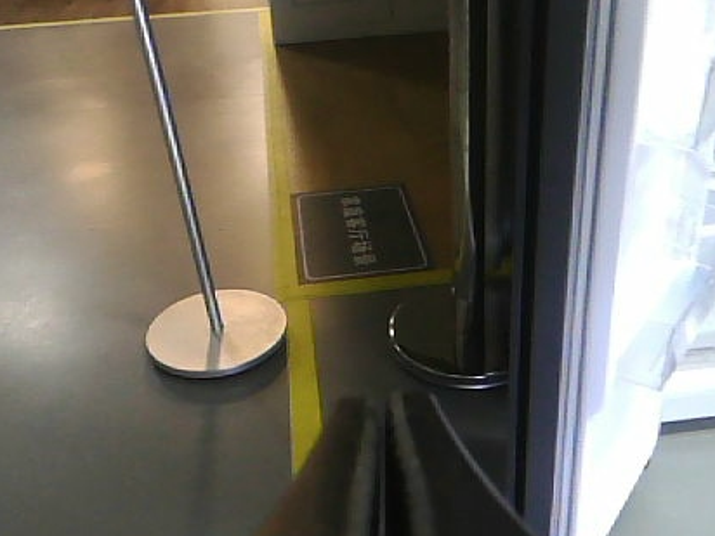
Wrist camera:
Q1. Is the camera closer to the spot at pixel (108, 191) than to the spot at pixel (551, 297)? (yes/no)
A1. no

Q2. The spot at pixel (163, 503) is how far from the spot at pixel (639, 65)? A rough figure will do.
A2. 3 feet

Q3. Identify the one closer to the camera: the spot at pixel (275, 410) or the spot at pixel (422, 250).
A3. the spot at pixel (275, 410)

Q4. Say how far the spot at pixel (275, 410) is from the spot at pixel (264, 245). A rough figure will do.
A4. 2 feet

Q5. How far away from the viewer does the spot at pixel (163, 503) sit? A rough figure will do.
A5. 4 feet

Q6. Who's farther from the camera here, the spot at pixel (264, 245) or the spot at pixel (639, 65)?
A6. the spot at pixel (264, 245)

